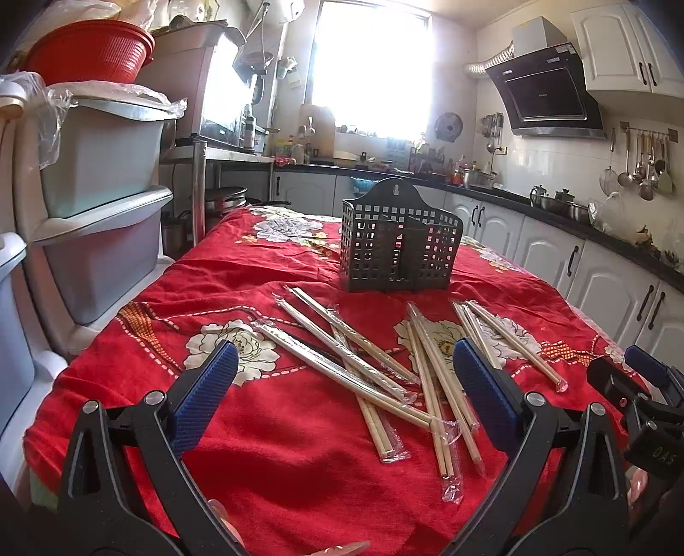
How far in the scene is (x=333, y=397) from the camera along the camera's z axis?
0.19 meters

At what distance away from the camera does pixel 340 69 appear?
1888 mm

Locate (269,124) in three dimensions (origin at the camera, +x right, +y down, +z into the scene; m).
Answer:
(-0.568, -1.185, 1.808)

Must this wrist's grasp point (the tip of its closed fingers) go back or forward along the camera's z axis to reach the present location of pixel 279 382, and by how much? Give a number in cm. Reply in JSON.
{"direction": "forward", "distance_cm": 6.8}

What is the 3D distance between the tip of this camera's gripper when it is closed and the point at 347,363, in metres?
0.11

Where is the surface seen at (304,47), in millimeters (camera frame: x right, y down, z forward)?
(-326, -1999, 1684)

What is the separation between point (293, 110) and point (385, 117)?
82.3cm

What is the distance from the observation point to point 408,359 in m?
0.24

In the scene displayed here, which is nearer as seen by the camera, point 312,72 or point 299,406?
point 299,406

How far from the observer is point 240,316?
0.27 meters

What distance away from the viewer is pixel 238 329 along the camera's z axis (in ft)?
0.82

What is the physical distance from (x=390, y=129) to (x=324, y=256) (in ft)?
6.92

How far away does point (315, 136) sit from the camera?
2006mm

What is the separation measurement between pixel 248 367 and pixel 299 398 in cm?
5.4

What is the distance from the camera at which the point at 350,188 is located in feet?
5.56

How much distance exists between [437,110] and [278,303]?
250.6 centimetres

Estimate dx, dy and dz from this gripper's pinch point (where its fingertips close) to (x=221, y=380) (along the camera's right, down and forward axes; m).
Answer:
(-0.047, 0.007, -0.041)

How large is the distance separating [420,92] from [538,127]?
1.20 metres

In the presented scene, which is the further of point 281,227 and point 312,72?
point 312,72

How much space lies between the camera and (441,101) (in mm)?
1984

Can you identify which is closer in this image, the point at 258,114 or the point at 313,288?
the point at 313,288

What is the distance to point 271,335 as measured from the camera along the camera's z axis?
25.6 centimetres

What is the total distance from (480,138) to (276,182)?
75.63 inches

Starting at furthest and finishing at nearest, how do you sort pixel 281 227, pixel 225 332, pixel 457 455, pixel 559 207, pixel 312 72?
pixel 312 72 → pixel 559 207 → pixel 281 227 → pixel 225 332 → pixel 457 455

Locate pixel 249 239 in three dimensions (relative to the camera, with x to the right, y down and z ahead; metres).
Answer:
(-0.196, -0.071, 0.538)

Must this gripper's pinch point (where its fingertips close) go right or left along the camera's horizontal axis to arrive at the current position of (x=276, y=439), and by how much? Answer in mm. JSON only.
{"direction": "left", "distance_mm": 42}

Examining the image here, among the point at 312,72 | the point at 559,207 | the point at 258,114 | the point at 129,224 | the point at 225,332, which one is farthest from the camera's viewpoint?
the point at 312,72
